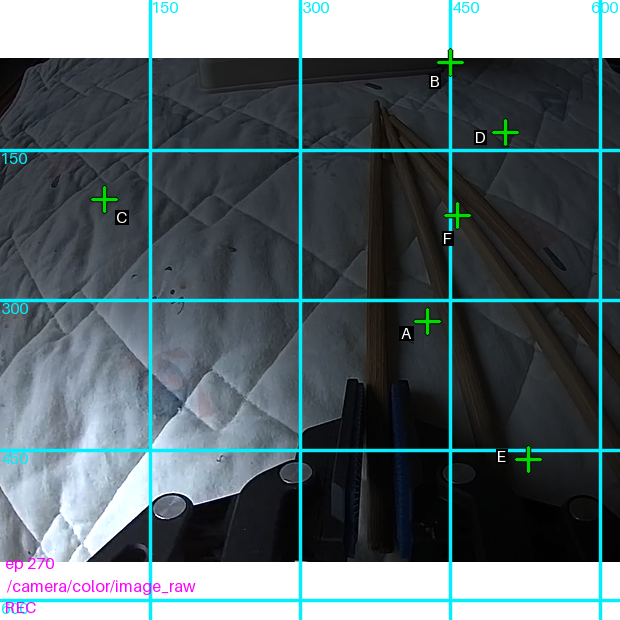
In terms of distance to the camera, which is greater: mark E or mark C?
Mark C.

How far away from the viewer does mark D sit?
Approximately 224 mm.

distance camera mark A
Approximately 142 mm.

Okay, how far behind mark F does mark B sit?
Approximately 120 mm.

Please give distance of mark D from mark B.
Approximately 121 mm.

